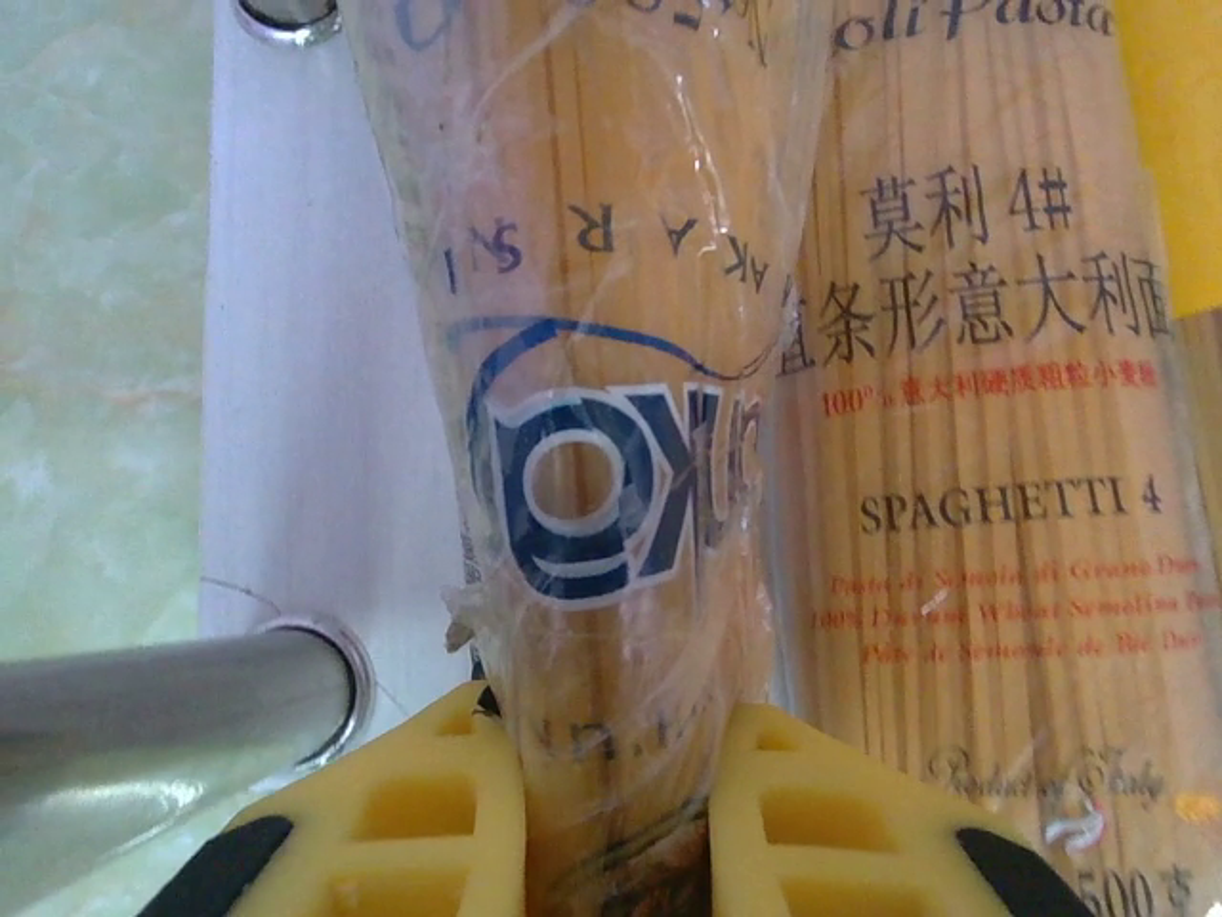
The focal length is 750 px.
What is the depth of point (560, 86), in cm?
6.2
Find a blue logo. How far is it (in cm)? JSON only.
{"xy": [655, 514], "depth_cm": 6.7}
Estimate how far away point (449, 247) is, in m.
0.065
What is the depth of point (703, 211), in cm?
6.7
